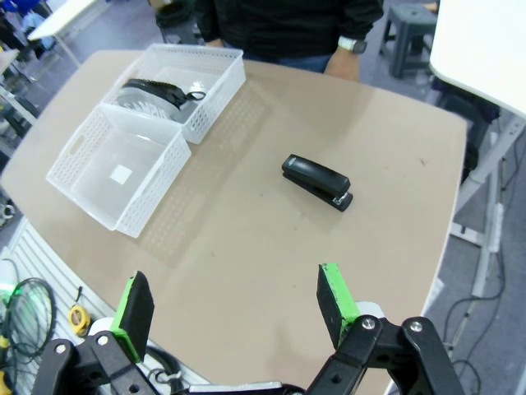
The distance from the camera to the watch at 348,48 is 57.9 cm.
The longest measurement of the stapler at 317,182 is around 11.9 cm.
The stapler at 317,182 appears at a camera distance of 42.7 cm.
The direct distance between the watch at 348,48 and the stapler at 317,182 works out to 36.4 cm.
